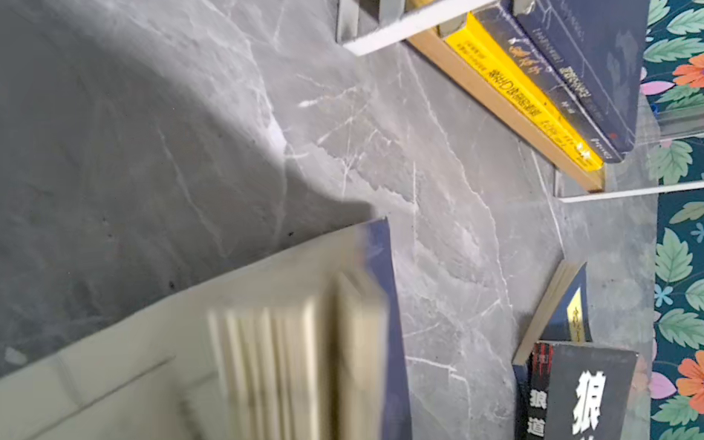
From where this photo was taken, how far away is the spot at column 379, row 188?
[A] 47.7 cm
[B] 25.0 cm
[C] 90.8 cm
[B] 25.0 cm
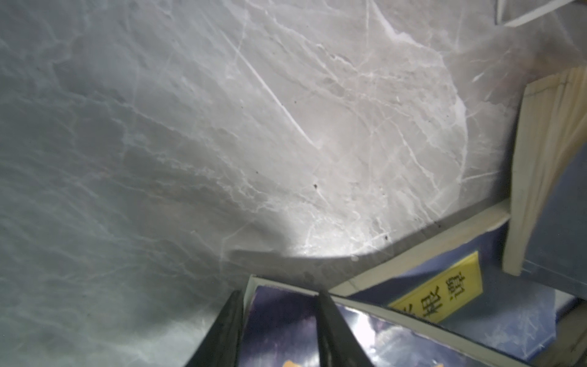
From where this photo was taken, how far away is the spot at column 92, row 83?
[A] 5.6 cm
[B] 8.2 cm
[B] 8.2 cm
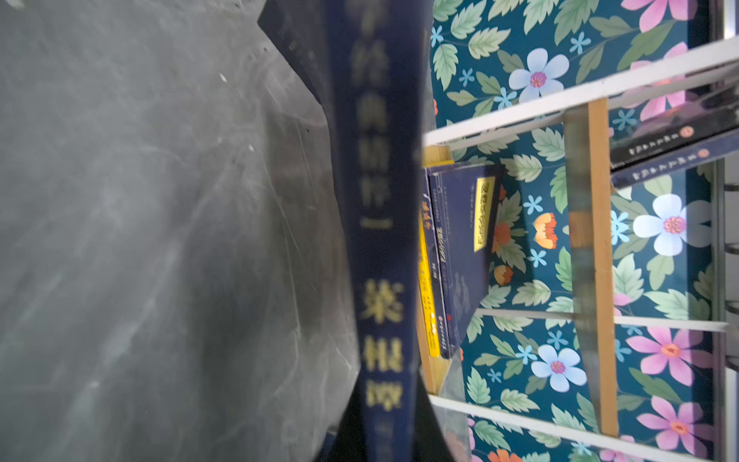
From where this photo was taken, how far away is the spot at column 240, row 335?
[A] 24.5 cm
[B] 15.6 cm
[B] 15.6 cm
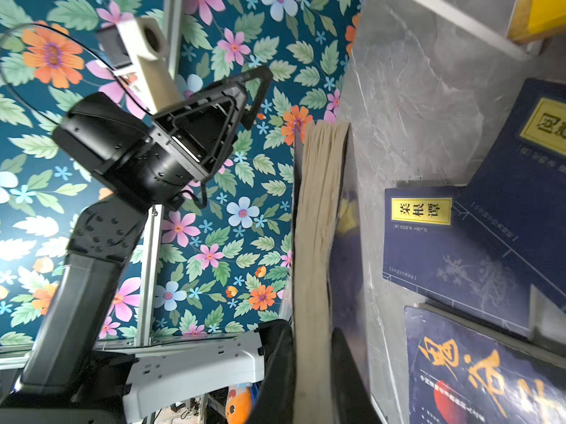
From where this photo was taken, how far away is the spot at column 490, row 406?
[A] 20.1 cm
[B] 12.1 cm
[A] 20.1 cm
